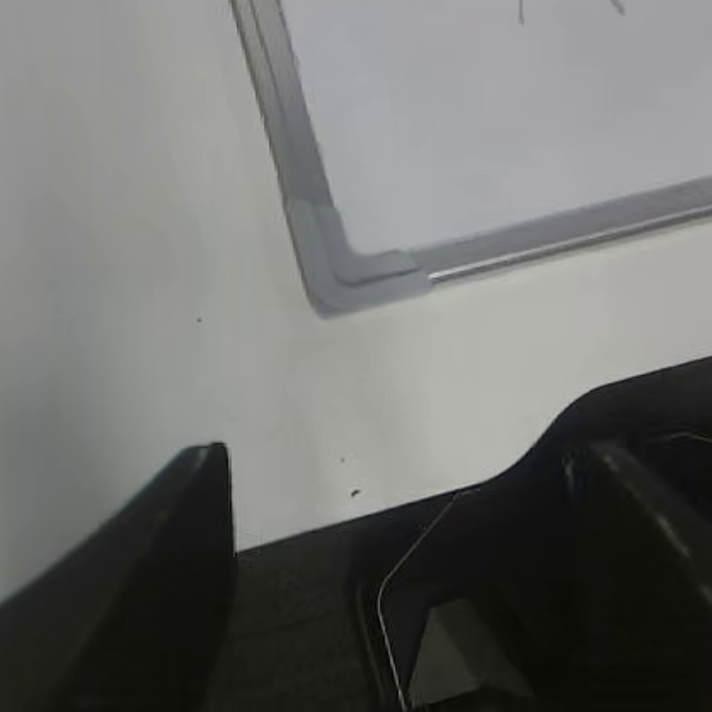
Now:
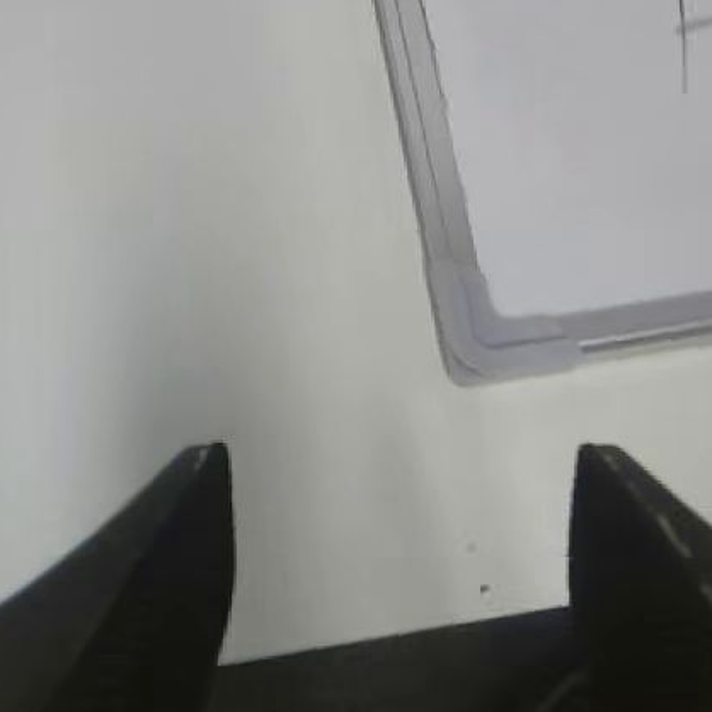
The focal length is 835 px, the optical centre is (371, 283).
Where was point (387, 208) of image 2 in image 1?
[245, 151]
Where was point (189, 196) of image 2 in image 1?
[43, 148]
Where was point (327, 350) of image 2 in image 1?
[198, 294]
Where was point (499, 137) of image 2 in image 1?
[349, 75]
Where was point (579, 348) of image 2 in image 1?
[429, 278]
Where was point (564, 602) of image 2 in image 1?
[422, 497]
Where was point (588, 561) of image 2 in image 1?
on the gripper
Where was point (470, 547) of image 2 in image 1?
[340, 461]
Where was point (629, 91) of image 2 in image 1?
[469, 23]
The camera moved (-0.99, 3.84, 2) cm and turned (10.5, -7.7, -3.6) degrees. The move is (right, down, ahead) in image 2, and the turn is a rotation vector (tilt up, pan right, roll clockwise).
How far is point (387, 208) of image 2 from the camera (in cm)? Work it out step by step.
Same point in image 1: (245, 151)
Lens distortion: small
With the camera's turn undone = (245, 151) rotated by (-10.5, 7.7, 3.6) degrees = (363, 302)
Shift in y = 302 - 208 = 94 px
Pixels from centre = 302 - 283 = 19 px
Depth = (focal length * move down - pixels from centre * move ahead) / shift = (835 * 3.84 - 19 * 2) / 94 = (3206.4 - 38) / 94 = 3168.4 / 94 = 33.7 cm
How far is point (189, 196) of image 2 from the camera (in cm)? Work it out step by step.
Same point in image 1: (43, 148)
Lens distortion: small
With the camera's turn undone = (43, 148) rotated by (-10.5, 7.7, 3.6) degrees = (174, 289)
Shift in y = 289 - 196 = 93 px
Pixels from centre = 289 - 283 = 6 px
Depth = (focal length * move down - pixels from centre * move ahead) / shift = (835 * 3.84 - 6 * 2) / 93 = (3206.4 - 12) / 93 = 3194.4 / 93 = 34.3 cm
